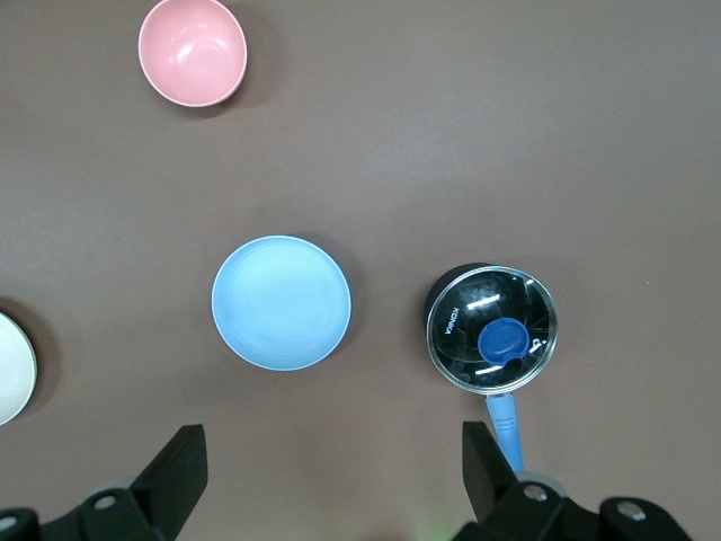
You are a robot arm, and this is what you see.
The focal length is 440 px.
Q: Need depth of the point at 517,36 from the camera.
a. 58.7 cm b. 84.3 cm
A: a
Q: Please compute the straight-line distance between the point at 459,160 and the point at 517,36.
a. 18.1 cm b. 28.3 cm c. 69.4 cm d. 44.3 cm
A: a
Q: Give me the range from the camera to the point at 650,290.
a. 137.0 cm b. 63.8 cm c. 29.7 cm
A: b
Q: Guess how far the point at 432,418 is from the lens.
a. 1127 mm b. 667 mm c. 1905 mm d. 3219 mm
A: b
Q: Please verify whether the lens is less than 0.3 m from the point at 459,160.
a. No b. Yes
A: a
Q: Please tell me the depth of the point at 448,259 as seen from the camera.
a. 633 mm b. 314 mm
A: a
